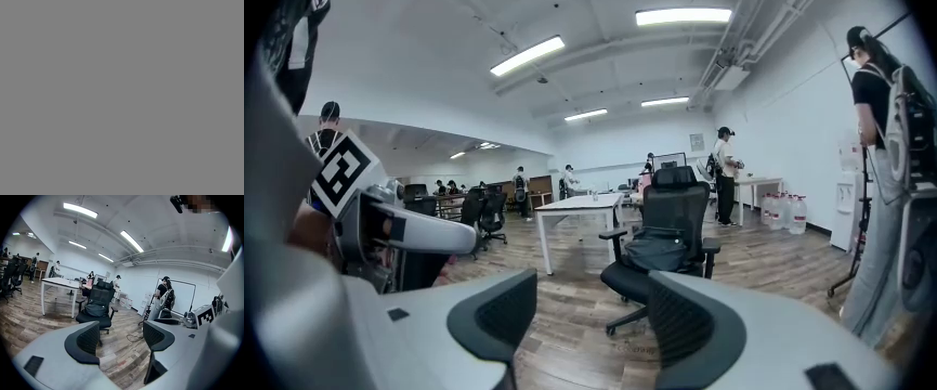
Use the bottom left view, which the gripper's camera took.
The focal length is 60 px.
the spot at (113, 239) range from camera - 238 centimetres
Distance (the spot at (146, 277), the spot at (73, 321)) - 372 centimetres
line length the spot at (113, 239) to the spot at (144, 265) - 241 centimetres
true distance the spot at (125, 244) to the spot at (131, 252) - 78 centimetres
